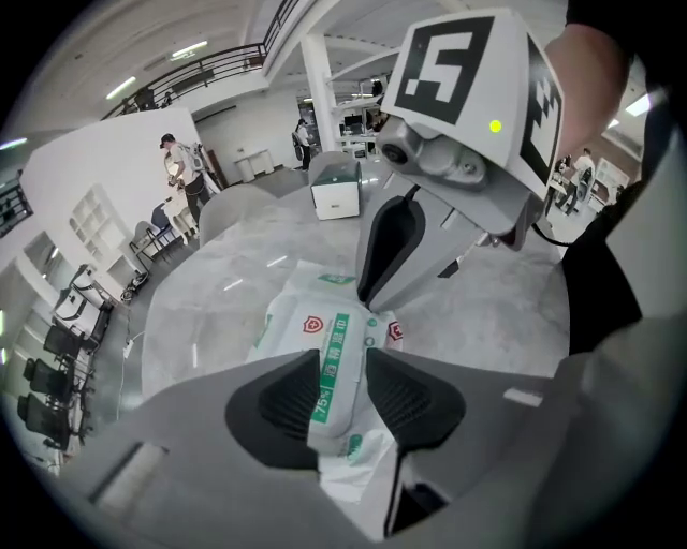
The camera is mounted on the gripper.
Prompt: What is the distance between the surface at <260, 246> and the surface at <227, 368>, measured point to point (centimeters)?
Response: 22.8 cm

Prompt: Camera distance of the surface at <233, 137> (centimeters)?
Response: 357.9 cm

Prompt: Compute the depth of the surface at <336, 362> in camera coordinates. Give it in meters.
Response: 0.115 m

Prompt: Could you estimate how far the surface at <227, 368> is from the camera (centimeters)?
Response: 14.9 cm

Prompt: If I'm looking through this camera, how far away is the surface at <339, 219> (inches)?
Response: 12.8 in

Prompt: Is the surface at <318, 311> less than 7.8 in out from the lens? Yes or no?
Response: Yes

